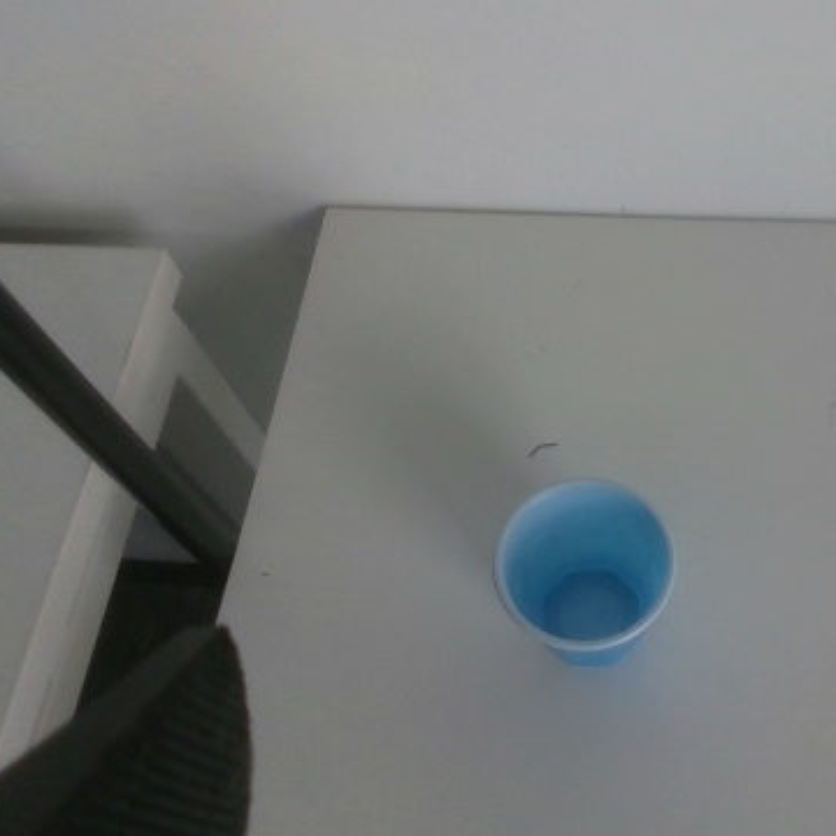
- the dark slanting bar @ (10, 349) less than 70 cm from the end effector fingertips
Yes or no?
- yes
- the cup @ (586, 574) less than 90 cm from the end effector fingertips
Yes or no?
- yes
